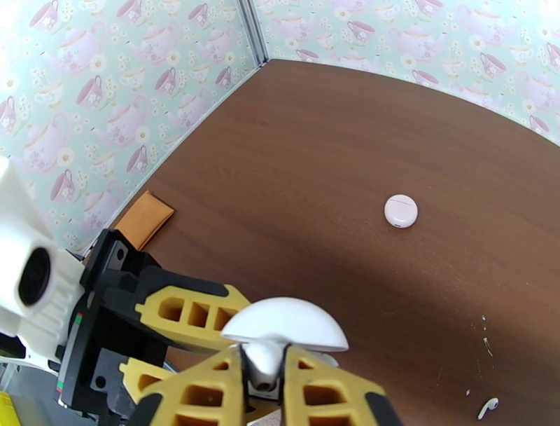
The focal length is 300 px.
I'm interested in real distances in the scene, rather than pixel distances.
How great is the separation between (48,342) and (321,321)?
0.462 ft

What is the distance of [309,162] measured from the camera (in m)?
0.486

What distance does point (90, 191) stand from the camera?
1.712 feet

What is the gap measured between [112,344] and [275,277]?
26.8 cm

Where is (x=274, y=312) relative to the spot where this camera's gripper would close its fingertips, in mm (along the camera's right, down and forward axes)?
(0, -15, 10)

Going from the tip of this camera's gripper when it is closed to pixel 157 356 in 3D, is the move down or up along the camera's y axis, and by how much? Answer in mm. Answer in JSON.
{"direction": "down", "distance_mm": 38}

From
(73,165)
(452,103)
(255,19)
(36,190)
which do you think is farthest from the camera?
(255,19)

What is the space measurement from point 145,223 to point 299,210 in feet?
0.837

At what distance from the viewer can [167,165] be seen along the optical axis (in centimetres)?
56.8

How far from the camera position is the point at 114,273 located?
146mm

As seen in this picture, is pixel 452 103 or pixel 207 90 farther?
pixel 207 90

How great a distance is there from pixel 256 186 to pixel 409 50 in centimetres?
47.8

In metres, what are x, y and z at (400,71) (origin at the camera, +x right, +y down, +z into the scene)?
(0.318, -0.345, 0.591)

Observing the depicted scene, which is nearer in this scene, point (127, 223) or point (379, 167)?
point (379, 167)

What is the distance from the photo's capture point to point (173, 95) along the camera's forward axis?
619mm

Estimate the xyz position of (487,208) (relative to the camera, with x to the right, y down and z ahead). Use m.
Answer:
(0.340, -0.010, 0.354)

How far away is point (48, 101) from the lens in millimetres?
377

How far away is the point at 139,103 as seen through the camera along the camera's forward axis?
0.553 metres

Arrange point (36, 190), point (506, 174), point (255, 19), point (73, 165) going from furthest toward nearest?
point (255, 19), point (73, 165), point (36, 190), point (506, 174)

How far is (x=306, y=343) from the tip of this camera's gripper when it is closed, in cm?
1.2

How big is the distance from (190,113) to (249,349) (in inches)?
27.22

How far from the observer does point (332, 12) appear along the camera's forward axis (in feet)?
1.843

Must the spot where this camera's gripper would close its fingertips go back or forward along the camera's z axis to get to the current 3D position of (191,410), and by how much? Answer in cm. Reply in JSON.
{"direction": "back", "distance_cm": 3.5}

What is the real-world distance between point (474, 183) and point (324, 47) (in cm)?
50.8

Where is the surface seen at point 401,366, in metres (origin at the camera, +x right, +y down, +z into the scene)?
(0.154, 0.173, 0.278)

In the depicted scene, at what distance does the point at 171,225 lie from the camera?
0.473 metres

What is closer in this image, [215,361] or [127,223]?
[215,361]
